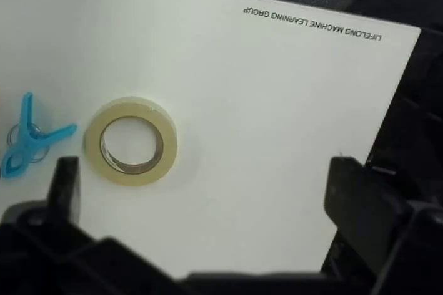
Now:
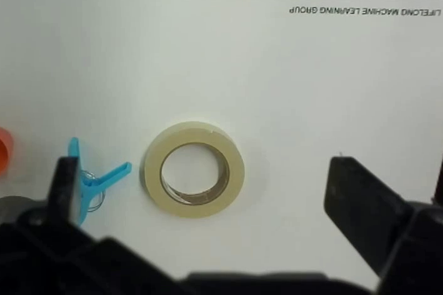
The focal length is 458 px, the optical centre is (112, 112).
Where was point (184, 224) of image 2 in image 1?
[117, 189]
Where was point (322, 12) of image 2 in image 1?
[273, 18]
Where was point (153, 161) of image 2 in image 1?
[95, 127]
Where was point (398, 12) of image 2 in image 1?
[342, 30]
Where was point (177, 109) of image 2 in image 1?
[126, 83]
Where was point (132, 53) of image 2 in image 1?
[93, 24]
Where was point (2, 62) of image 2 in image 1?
out of view
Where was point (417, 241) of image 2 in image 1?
on the gripper
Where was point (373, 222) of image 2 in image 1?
on the gripper
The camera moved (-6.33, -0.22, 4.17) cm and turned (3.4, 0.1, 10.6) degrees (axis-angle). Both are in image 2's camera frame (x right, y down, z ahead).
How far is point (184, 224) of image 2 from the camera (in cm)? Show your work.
Match in image 1: (117, 189)
Lens distortion: small
Corrected for the turn = (117, 189) rotated by (-3.4, -0.1, -10.6) degrees = (133, 215)
Disparity in x = 133 - 184 = -51 px
Pixels from centre = 133 - 112 = 21 px
Depth = (focal length * move right - pixels from centre * move ahead) / disparity = (458 * (-6.33) - 21 * 4.17) / (-51) = (-2899.14 - 87.57) / (-51) = -2986.71 / (-51) = 58.6 cm
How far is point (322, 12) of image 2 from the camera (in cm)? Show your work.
Match in image 1: (273, 18)
Lens distortion: small
Corrected for the turn = (273, 18) rotated by (-3.4, -0.1, -10.6) degrees = (253, 18)
Disparity in x = 253 - 322 = -69 px
Pixels from centre = 253 - 112 = 141 px
Depth = (focal length * move right - pixels from centre * move ahead) / disparity = (458 * (-6.33) - 141 * 4.17) / (-69) = (-2899.14 - 587.97) / (-69) = -3487.11 / (-69) = 50.5 cm
